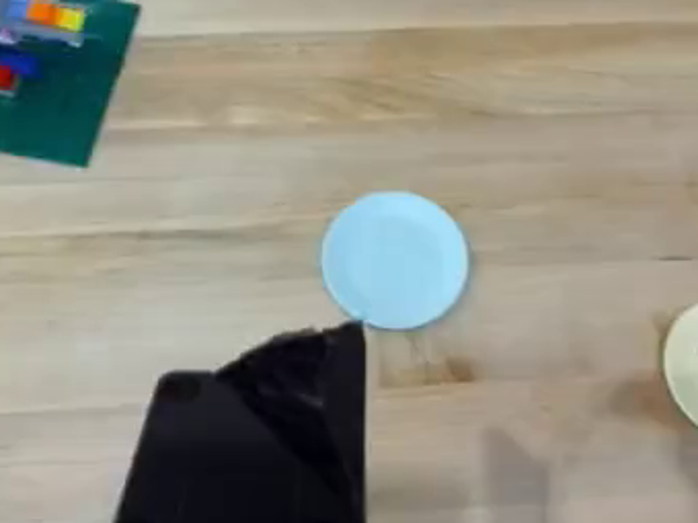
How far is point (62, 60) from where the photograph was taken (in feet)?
2.108

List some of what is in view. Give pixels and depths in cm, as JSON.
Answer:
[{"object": "blue plate", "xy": [393, 259], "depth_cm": 58.9}, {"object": "cream plate", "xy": [686, 376], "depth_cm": 56.8}]

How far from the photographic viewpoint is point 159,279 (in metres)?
0.582

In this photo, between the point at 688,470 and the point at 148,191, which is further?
the point at 148,191

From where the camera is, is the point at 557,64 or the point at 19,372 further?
the point at 557,64

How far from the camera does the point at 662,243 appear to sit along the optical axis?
0.606m

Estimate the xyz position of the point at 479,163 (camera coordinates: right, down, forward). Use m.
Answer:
(0.109, -0.082, 0.626)

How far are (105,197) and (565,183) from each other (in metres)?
0.375

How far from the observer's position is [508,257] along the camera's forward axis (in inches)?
23.52

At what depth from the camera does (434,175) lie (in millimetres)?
621

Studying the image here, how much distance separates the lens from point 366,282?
0.582 metres

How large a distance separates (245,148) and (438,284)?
0.195 metres

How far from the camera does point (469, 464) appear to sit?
541 millimetres

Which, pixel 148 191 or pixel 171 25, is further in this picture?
pixel 171 25

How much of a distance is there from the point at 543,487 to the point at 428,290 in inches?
6.64

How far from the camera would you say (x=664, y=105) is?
65.1 centimetres

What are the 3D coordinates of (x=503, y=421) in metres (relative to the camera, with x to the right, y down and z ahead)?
(0.116, 0.120, 0.552)

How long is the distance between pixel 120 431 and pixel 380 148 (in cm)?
30.3
